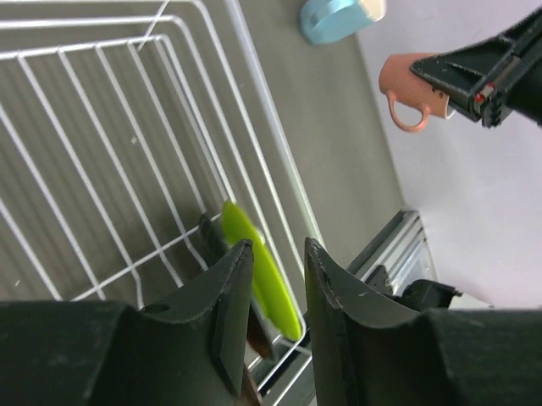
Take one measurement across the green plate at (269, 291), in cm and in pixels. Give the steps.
Real span ≈ 13.7 cm
Opposite edges: (226, 202), (296, 340)
Span in pixels = √((296 - 226)² + (340 - 202)²) = 155 px
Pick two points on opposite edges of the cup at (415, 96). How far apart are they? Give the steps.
Real span ≈ 8.8 cm
Opposite edges: (400, 54), (426, 124)
Span in pixels = √((426 - 400)² + (124 - 54)²) = 75 px
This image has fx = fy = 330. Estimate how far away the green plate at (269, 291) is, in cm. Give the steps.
Depth = focal length × real span / span in pixels = 330 × 13.7 / 155 = 29.2 cm
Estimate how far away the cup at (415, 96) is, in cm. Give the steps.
Depth = focal length × real span / span in pixels = 330 × 8.8 / 75 = 38.7 cm
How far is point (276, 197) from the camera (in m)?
0.46
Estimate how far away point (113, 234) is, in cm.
30.6
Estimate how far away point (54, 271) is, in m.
0.27
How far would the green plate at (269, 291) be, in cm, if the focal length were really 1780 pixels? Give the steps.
Depth = focal length × real span / span in pixels = 1780 × 13.7 / 155 = 157.3 cm
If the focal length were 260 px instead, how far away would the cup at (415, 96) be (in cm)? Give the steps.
Depth = focal length × real span / span in pixels = 260 × 8.8 / 75 = 30.5 cm
